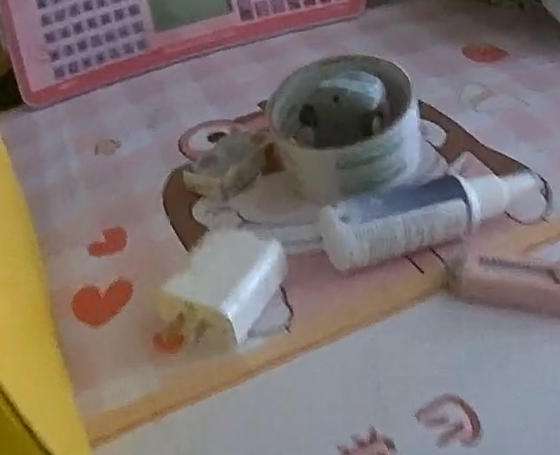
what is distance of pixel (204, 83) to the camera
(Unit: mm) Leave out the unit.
510
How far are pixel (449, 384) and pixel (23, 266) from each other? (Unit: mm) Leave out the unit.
196
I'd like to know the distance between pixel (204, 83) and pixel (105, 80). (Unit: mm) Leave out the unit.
91
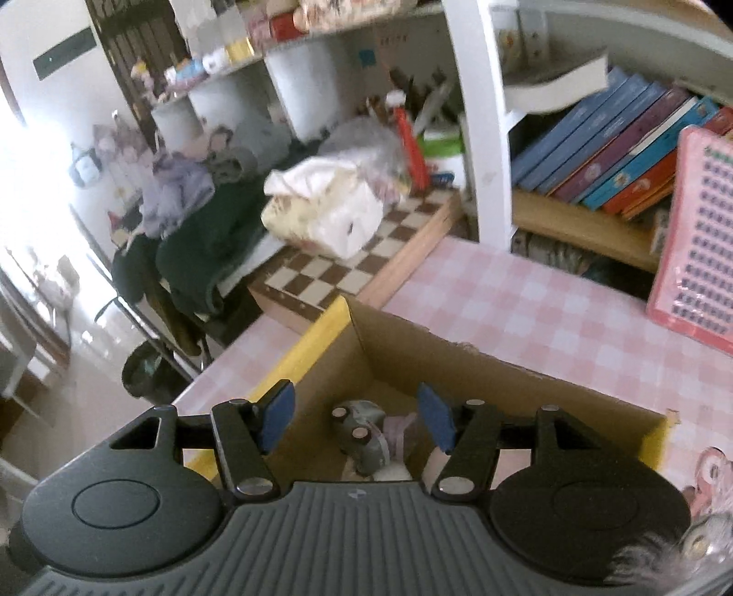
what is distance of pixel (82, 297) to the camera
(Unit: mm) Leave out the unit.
2553
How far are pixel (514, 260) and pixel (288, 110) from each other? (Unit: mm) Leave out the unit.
492
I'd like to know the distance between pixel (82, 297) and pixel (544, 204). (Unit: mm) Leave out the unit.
3619
